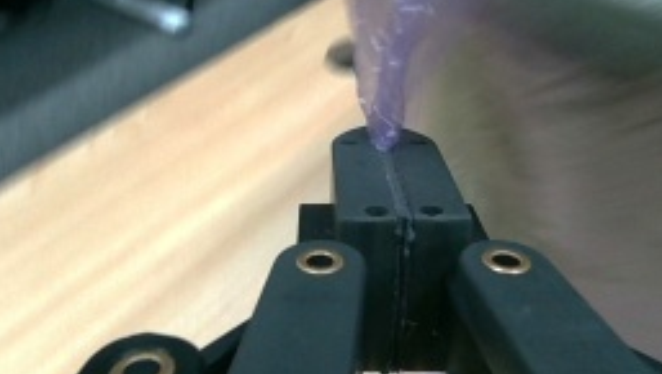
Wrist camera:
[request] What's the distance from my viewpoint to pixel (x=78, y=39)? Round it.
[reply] 179 cm
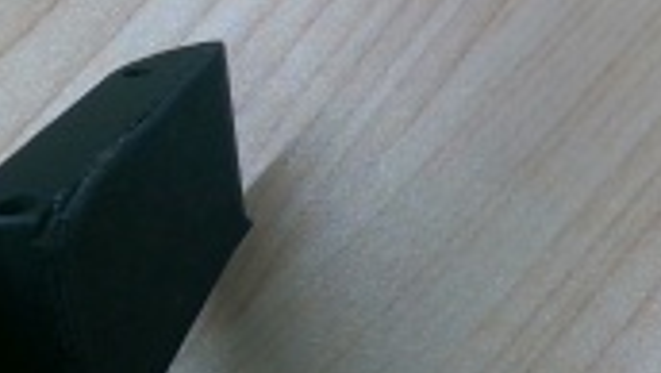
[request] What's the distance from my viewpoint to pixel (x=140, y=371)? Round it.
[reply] 8 cm
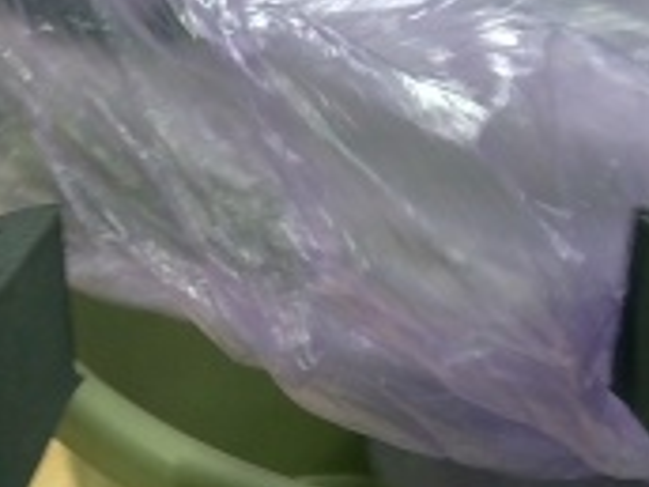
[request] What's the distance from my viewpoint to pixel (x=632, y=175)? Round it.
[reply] 12 cm
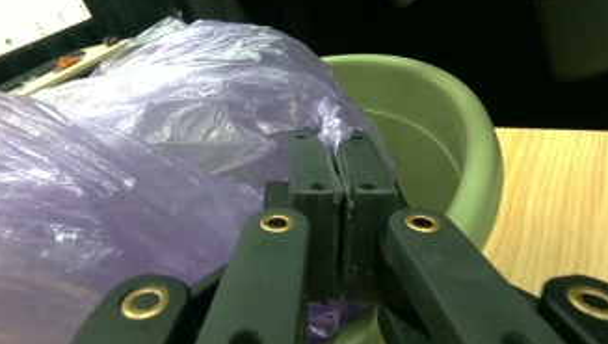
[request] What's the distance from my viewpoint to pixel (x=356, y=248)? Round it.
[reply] 9 cm
